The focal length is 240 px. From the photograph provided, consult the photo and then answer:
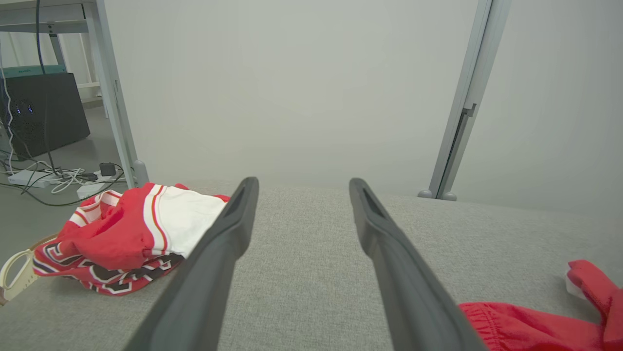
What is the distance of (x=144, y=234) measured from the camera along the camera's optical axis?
9.16 inches

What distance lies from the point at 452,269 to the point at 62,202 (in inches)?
59.58

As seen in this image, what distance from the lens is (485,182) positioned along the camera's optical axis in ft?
2.25

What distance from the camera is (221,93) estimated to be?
2.263 feet

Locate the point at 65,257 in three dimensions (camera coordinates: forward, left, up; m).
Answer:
(0.208, 0.227, -0.081)

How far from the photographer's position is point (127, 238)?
0.712ft

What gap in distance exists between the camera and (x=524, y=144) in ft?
2.05

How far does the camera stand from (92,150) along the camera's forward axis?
1.46 meters

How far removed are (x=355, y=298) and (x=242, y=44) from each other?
0.65 m

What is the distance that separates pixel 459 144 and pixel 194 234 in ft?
2.25

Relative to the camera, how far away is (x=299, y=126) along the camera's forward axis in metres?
0.70

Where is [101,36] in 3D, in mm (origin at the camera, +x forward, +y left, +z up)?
(672, 621, 397)

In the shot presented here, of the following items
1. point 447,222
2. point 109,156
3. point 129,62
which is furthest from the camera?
point 109,156

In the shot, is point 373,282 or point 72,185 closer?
point 373,282

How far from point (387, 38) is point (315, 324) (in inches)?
24.28

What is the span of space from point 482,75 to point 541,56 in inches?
5.28

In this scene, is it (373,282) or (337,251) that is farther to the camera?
(337,251)

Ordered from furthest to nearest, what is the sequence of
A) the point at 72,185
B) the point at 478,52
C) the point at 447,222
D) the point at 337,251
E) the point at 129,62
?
1. the point at 72,185
2. the point at 129,62
3. the point at 478,52
4. the point at 447,222
5. the point at 337,251

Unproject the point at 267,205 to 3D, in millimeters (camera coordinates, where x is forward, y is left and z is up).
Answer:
(389, 70, -59)

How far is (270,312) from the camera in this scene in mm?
221

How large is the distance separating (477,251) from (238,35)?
0.69m

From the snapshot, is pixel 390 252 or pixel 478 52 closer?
pixel 390 252

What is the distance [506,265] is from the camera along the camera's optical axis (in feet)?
0.91
